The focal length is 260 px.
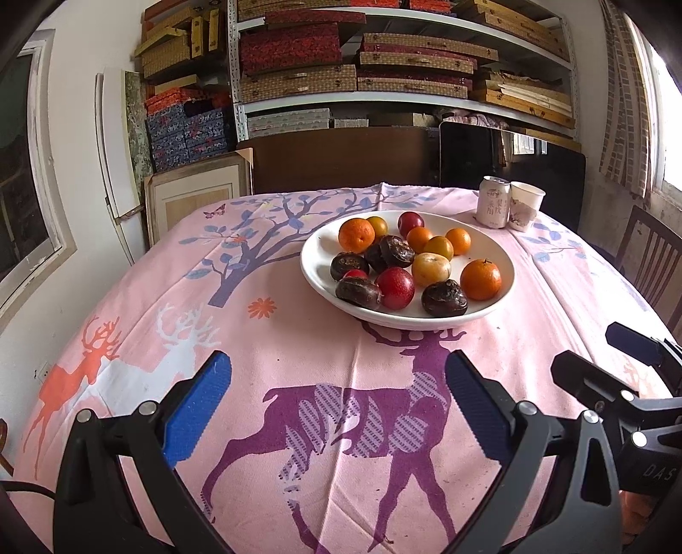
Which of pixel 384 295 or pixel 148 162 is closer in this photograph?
pixel 384 295

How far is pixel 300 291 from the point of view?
0.295m

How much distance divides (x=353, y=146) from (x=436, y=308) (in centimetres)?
105.6

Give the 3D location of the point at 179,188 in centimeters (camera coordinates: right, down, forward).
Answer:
(-80.0, -46.3, 109.4)

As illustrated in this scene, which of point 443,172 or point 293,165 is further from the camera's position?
point 293,165

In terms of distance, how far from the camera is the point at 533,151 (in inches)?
35.82

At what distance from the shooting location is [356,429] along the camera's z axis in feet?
0.533

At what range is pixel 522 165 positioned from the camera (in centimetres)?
95.4

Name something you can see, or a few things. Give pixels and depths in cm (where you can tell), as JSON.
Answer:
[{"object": "yellowish fruit", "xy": [431, 269], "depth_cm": 25.9}, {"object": "white oval plate", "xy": [318, 273]}]

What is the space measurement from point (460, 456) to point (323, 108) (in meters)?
1.299

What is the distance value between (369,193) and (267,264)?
0.319 metres

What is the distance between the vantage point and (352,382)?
0.196 metres

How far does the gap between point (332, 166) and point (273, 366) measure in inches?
42.63

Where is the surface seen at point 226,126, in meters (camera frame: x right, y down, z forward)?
(-0.564, -0.787, 1.086)

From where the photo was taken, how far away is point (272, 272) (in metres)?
0.331

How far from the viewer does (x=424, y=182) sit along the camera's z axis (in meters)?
1.124

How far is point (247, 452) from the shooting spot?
14.7 centimetres

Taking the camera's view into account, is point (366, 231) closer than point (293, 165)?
Yes
